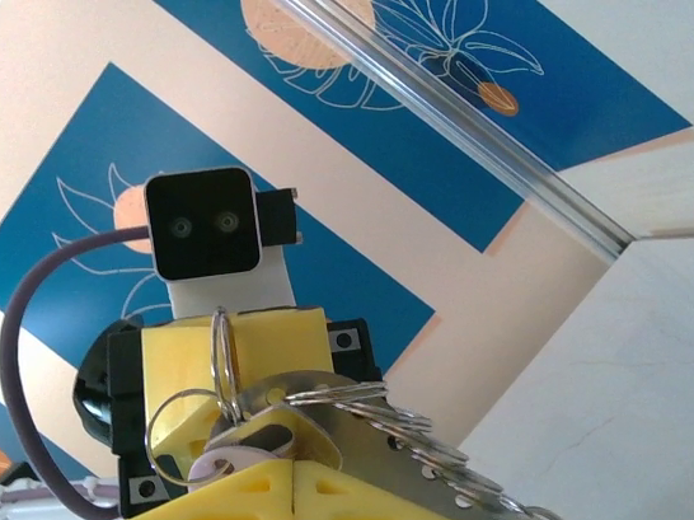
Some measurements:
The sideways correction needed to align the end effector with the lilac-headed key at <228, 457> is 1.4 cm to the left.
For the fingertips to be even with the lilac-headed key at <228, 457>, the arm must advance 1.0 cm.
